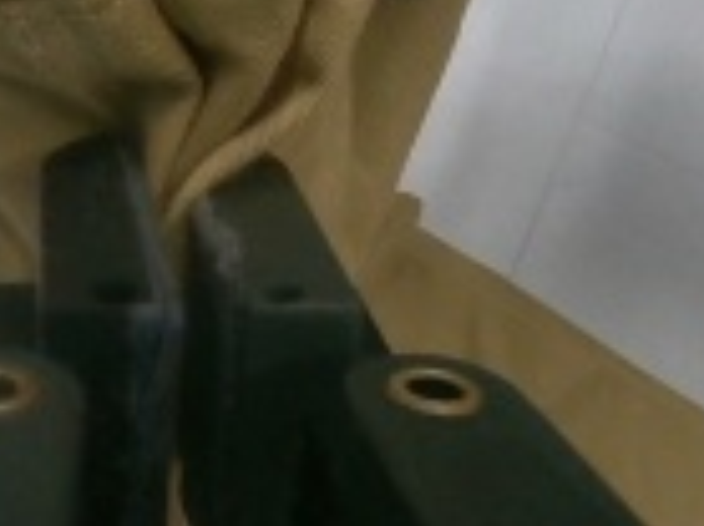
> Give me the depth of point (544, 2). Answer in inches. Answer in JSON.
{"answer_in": 13.1}
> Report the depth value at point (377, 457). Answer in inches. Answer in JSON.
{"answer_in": 2.9}
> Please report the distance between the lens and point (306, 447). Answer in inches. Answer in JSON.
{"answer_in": 3.4}
